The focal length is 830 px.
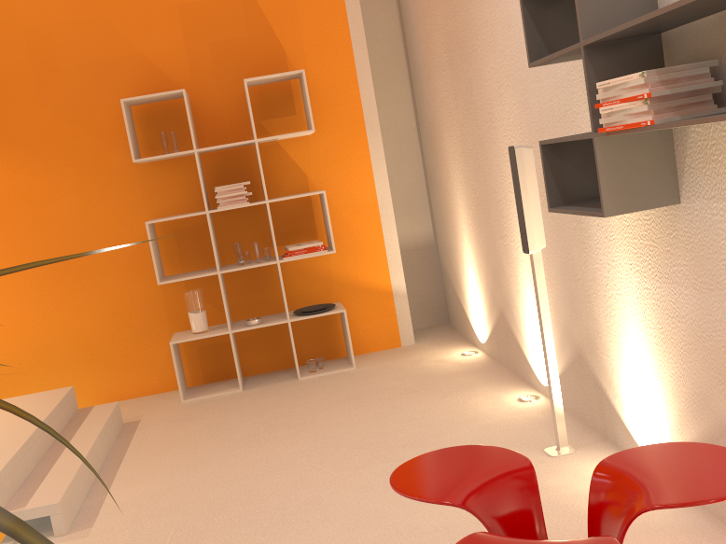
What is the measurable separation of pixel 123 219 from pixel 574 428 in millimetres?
3362

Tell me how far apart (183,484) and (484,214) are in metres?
2.28

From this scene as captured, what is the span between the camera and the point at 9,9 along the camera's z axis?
539 centimetres

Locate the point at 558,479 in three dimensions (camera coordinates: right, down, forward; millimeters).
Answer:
(771, 818, 3290)

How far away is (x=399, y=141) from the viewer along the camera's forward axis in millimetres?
6346

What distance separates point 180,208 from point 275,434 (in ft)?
6.47

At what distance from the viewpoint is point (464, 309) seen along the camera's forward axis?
581cm

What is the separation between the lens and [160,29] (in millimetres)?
5540

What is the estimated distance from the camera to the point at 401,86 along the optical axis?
20.7 feet

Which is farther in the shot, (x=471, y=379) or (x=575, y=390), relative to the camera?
(x=471, y=379)

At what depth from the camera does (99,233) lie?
562 centimetres

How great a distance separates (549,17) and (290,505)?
217 cm

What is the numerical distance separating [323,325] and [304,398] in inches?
37.4

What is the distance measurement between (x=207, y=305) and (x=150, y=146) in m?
1.16

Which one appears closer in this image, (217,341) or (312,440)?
(312,440)

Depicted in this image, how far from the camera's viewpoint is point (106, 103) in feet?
18.2

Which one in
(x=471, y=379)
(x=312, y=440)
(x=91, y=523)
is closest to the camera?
(x=91, y=523)

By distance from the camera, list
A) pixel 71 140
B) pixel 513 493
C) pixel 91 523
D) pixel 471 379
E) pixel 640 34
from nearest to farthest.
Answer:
pixel 513 493, pixel 640 34, pixel 91 523, pixel 471 379, pixel 71 140

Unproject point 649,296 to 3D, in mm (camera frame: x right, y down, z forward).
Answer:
(1014, 86, 2974)

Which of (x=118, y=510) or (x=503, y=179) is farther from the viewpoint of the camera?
(x=503, y=179)

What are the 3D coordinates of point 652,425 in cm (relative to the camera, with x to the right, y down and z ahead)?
(108, 57, 314)

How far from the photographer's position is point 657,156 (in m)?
2.61

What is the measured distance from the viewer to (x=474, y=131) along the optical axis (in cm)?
476
